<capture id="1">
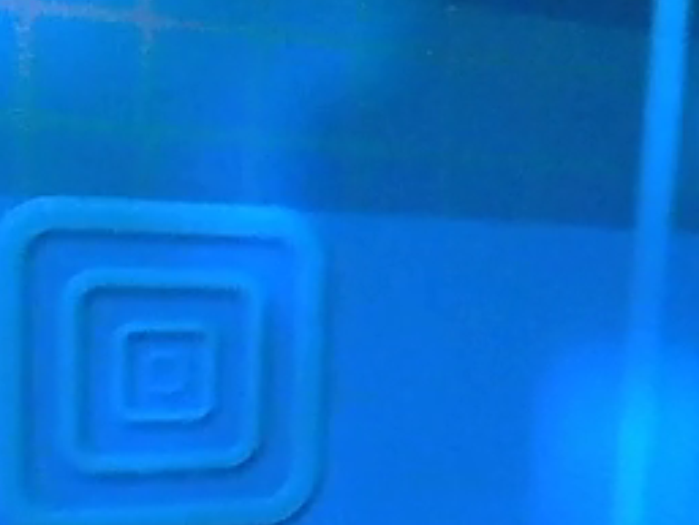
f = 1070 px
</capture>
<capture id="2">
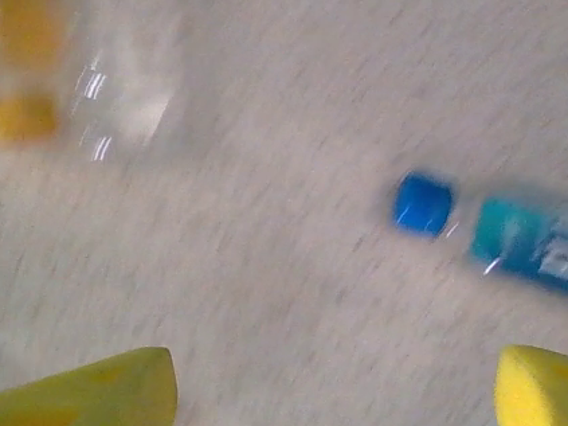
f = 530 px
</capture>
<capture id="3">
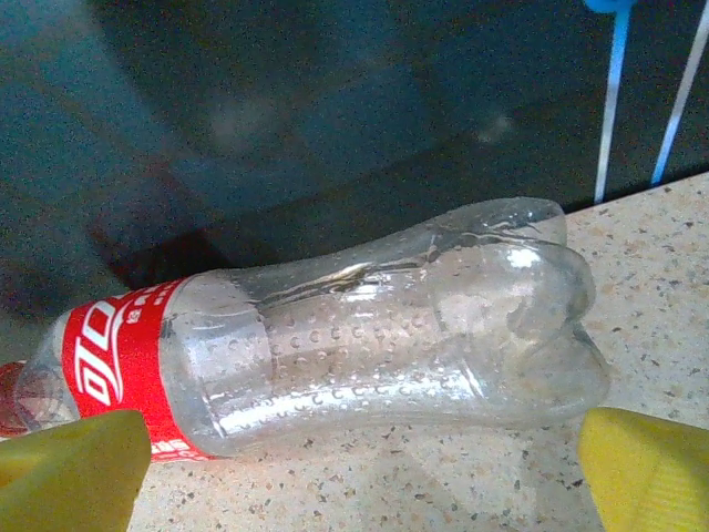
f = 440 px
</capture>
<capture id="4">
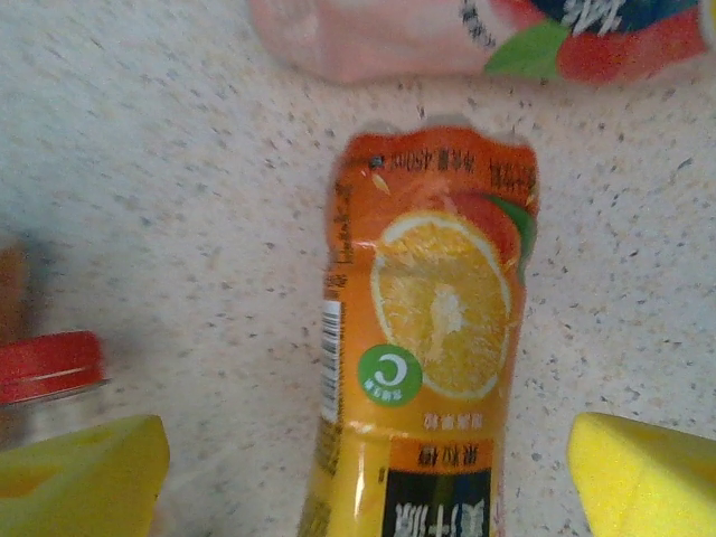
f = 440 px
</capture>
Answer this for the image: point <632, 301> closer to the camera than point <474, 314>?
No
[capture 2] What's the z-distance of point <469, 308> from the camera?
About 29.8 centimeters
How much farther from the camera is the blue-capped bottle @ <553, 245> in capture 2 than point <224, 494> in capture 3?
7.8 centimeters
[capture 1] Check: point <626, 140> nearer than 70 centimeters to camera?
Yes
